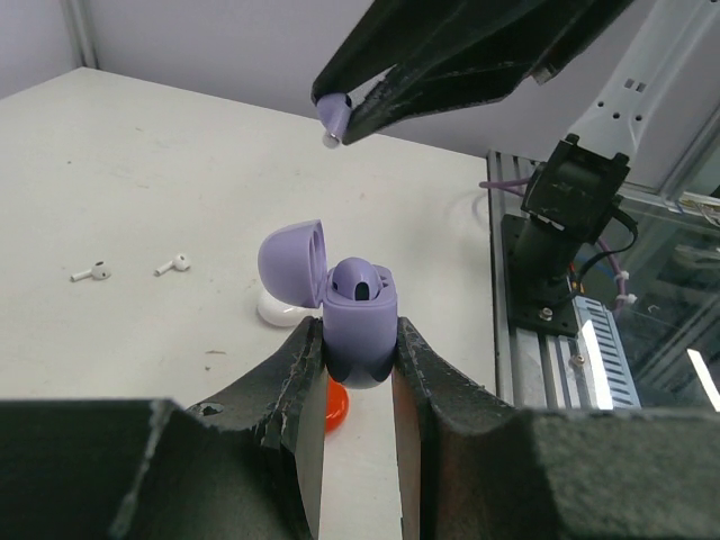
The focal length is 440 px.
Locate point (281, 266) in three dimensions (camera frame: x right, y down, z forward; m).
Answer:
(-0.021, -0.002, 0.116)

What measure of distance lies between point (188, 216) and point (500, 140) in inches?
20.42

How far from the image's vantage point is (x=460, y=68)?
16.5 cm

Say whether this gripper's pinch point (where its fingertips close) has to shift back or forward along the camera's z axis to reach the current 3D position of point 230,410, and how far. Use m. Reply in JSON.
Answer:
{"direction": "back", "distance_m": 0.077}

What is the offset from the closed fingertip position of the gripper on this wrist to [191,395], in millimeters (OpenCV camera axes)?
(-126, 72, 177)

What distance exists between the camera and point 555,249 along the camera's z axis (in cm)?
44.8

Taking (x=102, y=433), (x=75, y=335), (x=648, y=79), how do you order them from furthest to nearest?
(x=648, y=79)
(x=75, y=335)
(x=102, y=433)

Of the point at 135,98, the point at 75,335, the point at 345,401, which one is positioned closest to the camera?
the point at 345,401

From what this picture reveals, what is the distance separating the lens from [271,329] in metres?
0.386

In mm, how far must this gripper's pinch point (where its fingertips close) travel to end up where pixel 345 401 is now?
191

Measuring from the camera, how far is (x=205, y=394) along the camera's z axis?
0.329 meters

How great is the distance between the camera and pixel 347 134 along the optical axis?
0.166 m

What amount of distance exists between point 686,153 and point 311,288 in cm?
79.3

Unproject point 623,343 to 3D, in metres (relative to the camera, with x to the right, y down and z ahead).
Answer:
(0.266, 0.070, 0.441)

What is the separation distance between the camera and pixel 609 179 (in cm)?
39.2

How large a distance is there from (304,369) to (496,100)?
0.151 metres

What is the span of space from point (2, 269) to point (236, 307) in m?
0.210

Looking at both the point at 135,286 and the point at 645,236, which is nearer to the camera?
the point at 135,286

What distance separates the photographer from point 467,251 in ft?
1.692

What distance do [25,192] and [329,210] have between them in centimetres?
33.1

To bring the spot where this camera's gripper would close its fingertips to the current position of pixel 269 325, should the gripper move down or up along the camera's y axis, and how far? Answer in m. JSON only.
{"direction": "down", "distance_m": 0.027}

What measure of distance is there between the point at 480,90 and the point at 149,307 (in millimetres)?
325

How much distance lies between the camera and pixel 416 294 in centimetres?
44.7

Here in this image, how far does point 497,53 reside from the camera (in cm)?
16.7

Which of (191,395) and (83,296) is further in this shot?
(83,296)

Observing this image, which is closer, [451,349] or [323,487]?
[323,487]

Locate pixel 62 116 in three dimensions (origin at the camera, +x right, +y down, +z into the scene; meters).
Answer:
(-0.416, -0.221, 0.609)
